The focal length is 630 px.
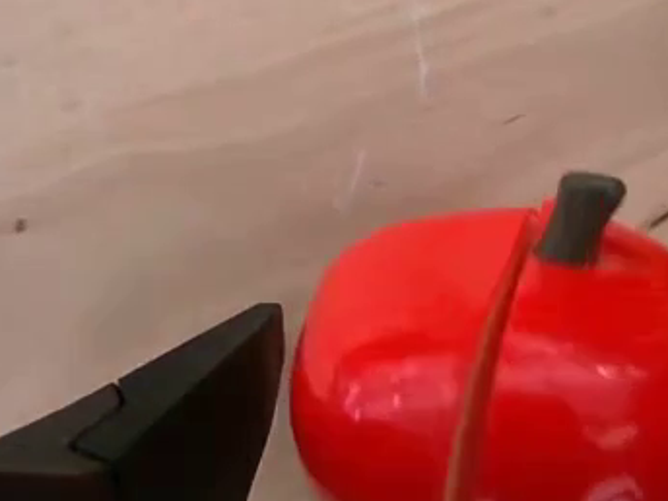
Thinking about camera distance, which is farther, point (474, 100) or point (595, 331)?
point (474, 100)

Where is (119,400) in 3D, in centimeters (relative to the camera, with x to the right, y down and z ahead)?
(-2.3, 1.6, 7.4)

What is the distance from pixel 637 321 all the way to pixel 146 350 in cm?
8.6

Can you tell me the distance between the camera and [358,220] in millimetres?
117

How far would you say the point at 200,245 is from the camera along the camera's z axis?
0.120 meters

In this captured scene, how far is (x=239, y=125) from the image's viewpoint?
4.72 inches

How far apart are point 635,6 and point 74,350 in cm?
12.3

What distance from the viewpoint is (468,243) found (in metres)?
0.081

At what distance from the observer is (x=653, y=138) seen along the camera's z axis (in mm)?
111

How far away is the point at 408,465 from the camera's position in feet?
0.235

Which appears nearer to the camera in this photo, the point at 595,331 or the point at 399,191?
the point at 595,331

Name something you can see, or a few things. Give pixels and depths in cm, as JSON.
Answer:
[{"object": "red apple", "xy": [515, 389], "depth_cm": 6.8}]

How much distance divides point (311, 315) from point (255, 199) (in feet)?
0.129

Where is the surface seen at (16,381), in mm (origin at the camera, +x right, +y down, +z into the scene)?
(-56, 23, 124)

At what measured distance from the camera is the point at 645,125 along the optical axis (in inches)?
4.39

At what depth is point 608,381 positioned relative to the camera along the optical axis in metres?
0.067

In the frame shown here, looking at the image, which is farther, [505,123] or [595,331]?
[505,123]

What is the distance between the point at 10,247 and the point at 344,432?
80mm
